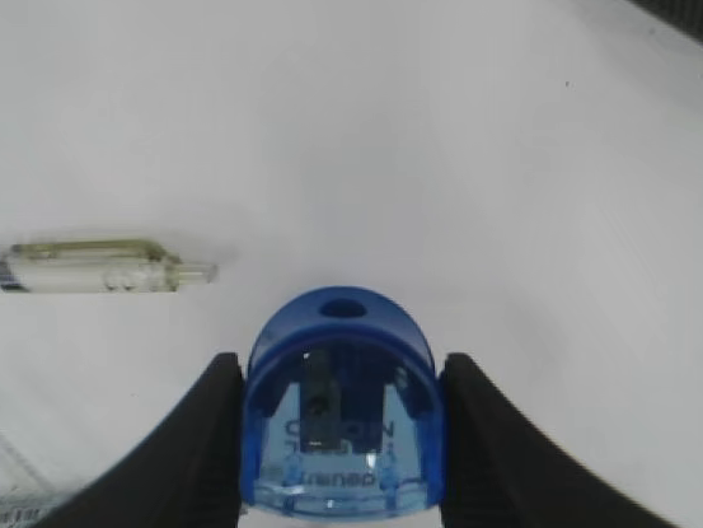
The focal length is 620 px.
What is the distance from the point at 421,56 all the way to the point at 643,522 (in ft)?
0.473

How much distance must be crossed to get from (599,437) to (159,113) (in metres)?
0.174

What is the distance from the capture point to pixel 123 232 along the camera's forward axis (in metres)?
0.192

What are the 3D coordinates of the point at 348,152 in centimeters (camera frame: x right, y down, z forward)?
(-0.1, -3.4, 18.8)

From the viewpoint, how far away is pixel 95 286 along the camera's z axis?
0.613 feet

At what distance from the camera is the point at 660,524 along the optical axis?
69 mm

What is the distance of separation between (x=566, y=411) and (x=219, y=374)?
14.0 cm

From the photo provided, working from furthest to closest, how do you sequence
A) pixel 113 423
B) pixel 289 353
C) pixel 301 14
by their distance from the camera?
1. pixel 113 423
2. pixel 301 14
3. pixel 289 353

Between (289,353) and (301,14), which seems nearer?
(289,353)

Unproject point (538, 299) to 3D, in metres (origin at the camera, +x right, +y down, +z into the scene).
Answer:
(0.059, 0.011, 0.200)

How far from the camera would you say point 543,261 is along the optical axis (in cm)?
19.7

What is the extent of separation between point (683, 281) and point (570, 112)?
65mm

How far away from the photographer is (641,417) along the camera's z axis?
209mm

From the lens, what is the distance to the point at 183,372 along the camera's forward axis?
20.3cm

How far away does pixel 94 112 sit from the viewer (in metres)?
0.184

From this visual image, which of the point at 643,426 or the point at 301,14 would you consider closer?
the point at 301,14

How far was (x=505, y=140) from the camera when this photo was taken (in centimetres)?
18.8

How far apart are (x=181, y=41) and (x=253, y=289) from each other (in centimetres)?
7.7

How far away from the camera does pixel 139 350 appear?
20.1cm

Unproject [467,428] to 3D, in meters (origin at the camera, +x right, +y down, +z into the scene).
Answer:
(0.017, 0.024, 0.093)

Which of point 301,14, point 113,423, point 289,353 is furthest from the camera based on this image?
point 113,423

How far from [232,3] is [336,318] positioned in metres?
0.111

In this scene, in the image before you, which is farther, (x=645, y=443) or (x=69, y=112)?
(x=645, y=443)
